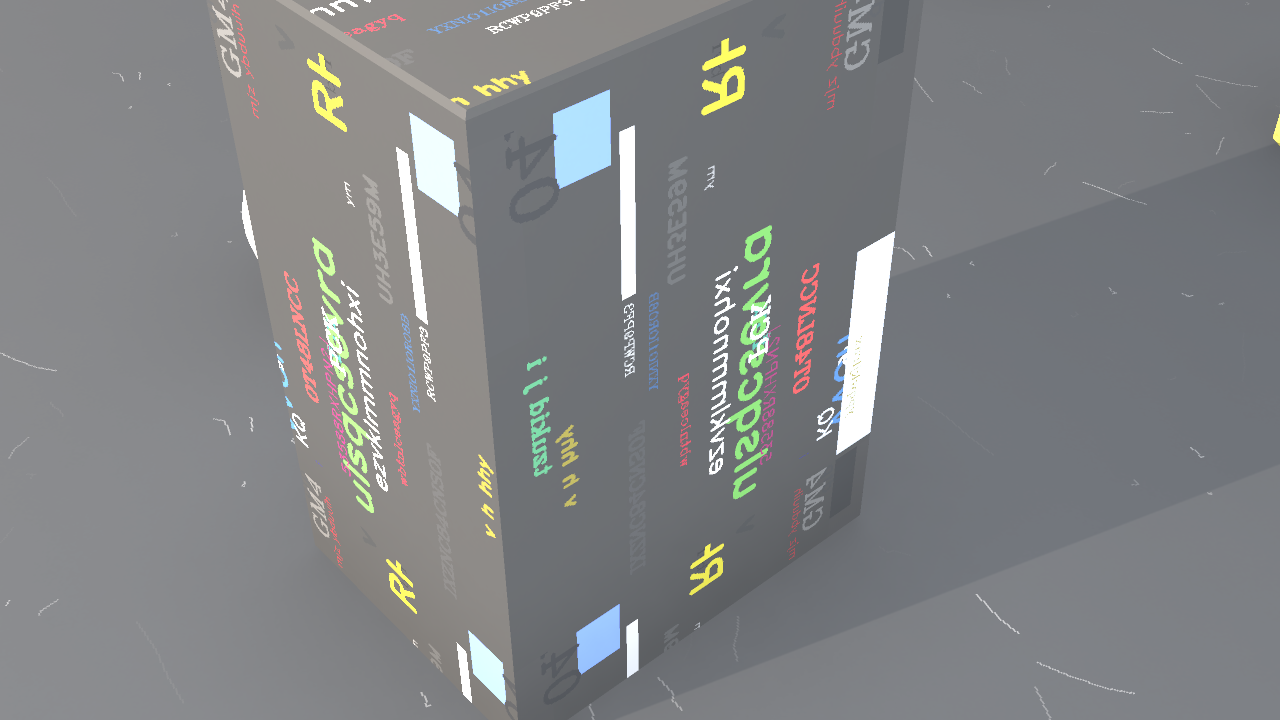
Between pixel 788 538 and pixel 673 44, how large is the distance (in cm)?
11.3

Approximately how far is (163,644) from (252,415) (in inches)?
2.41

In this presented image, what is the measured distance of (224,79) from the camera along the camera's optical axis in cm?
22.1

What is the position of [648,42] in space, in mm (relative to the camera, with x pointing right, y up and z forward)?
(1, 39, 187)

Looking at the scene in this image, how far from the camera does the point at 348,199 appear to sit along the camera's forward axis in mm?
206

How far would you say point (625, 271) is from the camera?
20.5 cm

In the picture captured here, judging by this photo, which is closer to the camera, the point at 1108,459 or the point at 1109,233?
the point at 1108,459

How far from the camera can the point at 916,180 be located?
1.254 ft

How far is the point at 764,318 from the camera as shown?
23.4 cm

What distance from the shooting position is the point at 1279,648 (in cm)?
26.4

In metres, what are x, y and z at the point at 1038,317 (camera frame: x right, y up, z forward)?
(0.089, 0.009, 0.338)

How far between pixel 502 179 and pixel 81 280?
0.20 metres

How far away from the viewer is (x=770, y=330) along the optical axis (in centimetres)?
23.7

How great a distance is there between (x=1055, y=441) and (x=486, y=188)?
167 millimetres

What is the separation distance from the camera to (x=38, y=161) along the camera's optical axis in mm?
391

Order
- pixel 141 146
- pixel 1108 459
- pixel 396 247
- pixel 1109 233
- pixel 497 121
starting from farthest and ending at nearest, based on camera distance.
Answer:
pixel 141 146 → pixel 1109 233 → pixel 1108 459 → pixel 396 247 → pixel 497 121

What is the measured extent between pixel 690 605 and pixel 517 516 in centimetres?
5.7

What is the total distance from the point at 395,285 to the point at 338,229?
1.4cm

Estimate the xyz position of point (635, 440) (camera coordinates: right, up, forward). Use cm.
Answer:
(-0.1, -1.2, 22.6)

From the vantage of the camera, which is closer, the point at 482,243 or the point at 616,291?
the point at 482,243

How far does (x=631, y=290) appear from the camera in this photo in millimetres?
208

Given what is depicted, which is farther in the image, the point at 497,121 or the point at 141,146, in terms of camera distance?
the point at 141,146

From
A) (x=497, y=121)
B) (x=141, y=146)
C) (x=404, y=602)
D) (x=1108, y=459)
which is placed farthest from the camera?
(x=141, y=146)
